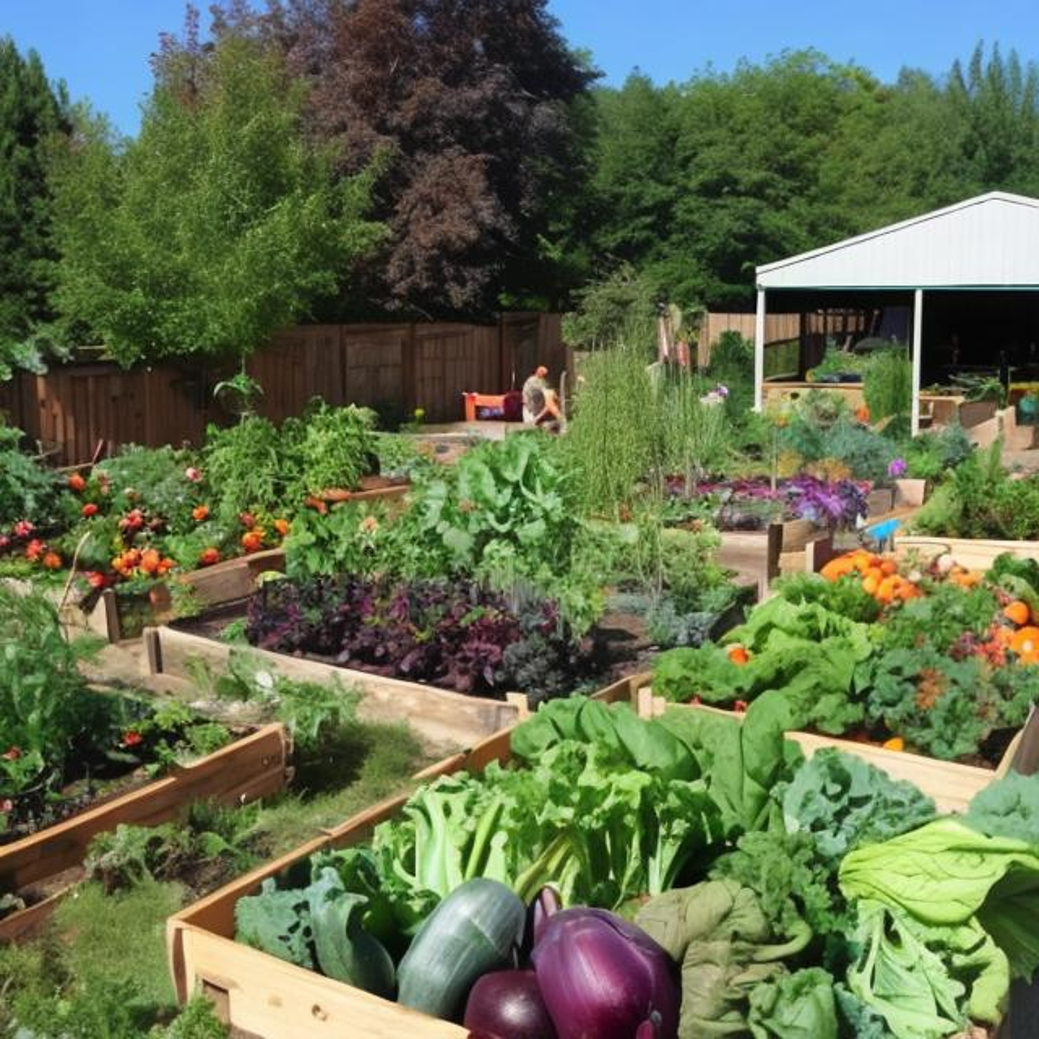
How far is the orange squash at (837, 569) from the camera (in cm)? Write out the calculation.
Edges: (819, 574), (853, 561)
Physical size ≈ 20.9 cm
Size in the image = sqrt((853 - 819)^2 + (574 - 561)^2) = 36 px
Focal length ≈ 1260 px
Depth = focal length * physical size / size in the image = 1260 * 20.9 / 36 = 731.5 cm
